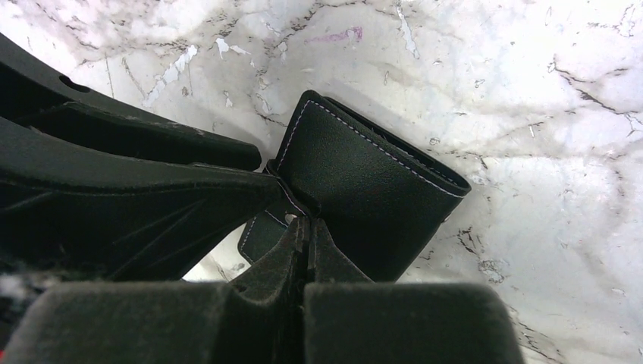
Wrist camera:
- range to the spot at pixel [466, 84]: 12.2 centimetres
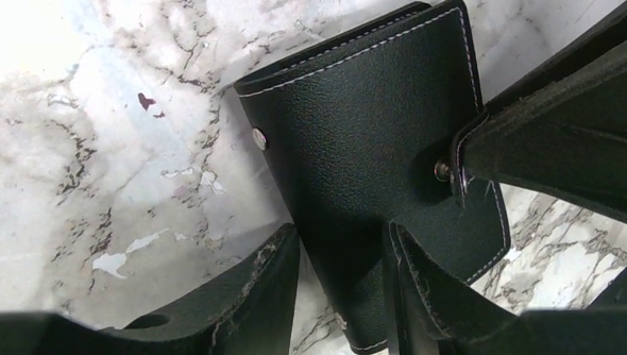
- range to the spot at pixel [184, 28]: 12.8 centimetres
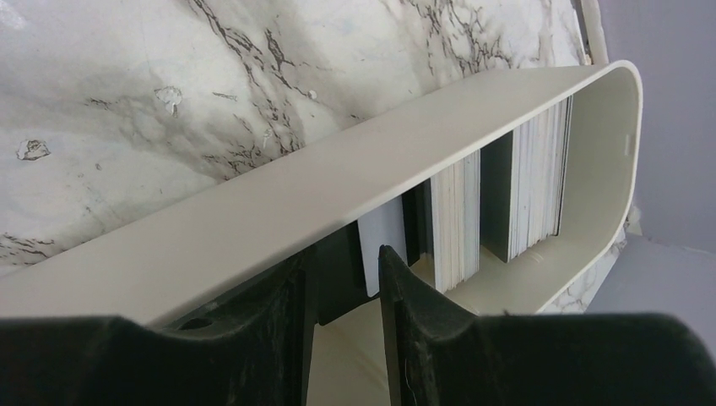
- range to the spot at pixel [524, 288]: 18.4 centimetres
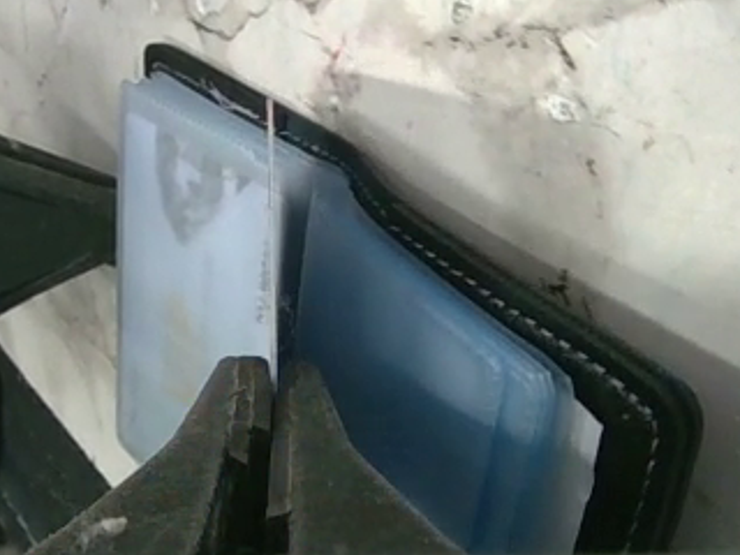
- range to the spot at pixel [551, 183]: 13.7 centimetres
